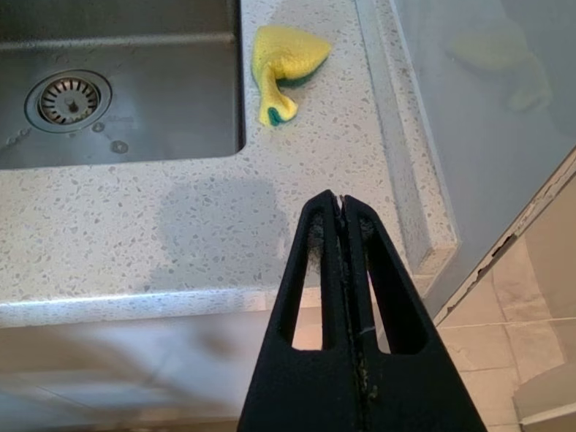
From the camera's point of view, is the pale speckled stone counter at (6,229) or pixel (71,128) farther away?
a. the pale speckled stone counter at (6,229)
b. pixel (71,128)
b
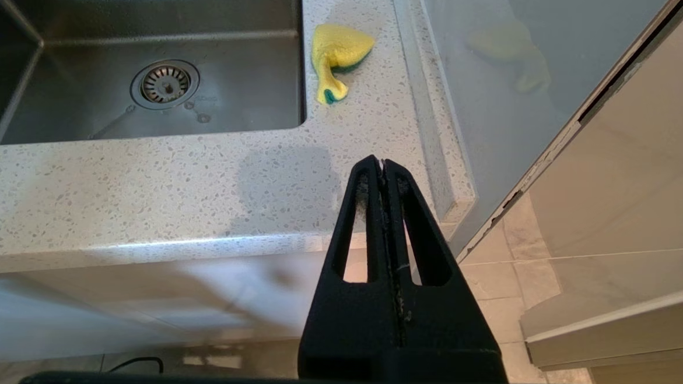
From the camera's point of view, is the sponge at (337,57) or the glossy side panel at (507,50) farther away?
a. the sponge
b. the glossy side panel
a
